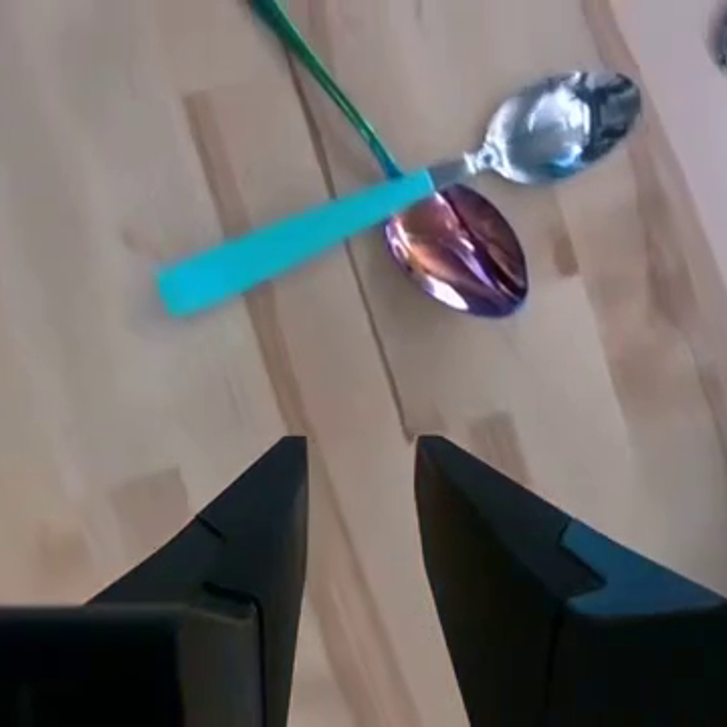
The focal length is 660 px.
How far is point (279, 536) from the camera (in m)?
0.071
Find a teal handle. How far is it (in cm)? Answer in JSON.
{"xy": [251, 259], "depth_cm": 25.3}
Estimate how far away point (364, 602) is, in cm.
26.1
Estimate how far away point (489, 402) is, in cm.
26.2
